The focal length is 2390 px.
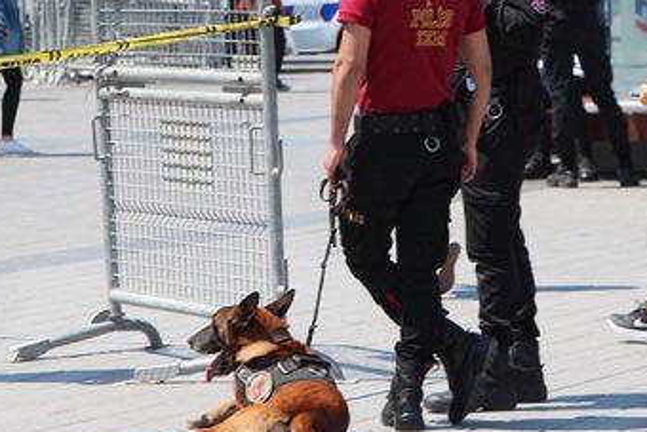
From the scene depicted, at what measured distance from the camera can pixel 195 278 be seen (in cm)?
914

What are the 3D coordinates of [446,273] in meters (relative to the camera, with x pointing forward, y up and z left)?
(10.32, -0.25, -0.53)

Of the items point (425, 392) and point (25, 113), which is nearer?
point (425, 392)

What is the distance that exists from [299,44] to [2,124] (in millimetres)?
9343

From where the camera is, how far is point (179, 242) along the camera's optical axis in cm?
924

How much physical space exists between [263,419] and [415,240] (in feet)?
2.61

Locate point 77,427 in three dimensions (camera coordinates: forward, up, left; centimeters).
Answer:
(781, -69, 81)

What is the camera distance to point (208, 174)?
8919 mm

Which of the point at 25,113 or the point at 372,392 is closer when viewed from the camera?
the point at 372,392

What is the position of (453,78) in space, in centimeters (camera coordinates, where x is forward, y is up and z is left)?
(775, 44, -42)

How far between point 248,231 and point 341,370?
628 mm

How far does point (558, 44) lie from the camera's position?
14.5 meters

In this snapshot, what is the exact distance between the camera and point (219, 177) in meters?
8.89

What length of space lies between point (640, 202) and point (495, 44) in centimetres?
635

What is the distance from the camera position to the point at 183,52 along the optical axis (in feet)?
29.6

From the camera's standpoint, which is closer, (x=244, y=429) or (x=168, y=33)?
(x=244, y=429)

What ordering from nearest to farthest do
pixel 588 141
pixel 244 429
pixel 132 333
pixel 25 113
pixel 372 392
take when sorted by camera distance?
1. pixel 244 429
2. pixel 372 392
3. pixel 132 333
4. pixel 588 141
5. pixel 25 113

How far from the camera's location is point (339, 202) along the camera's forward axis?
24.5 ft

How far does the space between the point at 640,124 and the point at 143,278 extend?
662cm

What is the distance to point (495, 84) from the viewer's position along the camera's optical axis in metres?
7.92

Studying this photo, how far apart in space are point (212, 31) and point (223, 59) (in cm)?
23

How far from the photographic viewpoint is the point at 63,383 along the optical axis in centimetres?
866

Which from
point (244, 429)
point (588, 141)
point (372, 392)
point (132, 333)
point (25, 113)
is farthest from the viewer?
point (25, 113)
